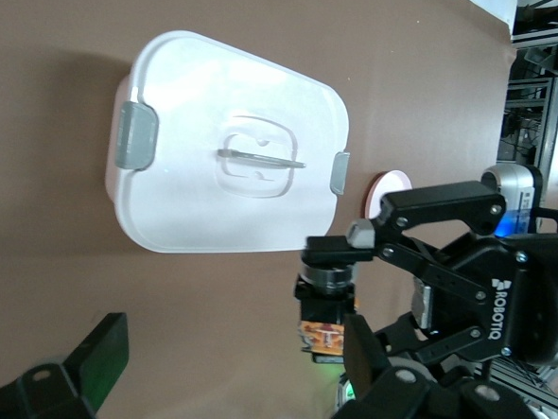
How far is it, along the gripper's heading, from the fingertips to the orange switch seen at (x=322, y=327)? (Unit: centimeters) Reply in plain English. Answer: Depth-wise, along the approach, the orange switch seen at (x=322, y=327) lies in front of the fingers by 7.6 cm.
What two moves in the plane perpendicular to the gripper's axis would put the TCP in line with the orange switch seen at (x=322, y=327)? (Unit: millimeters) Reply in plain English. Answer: To line the gripper up with the orange switch seen at (x=322, y=327) in its own frame, it should move 53 mm right and 32 mm down.
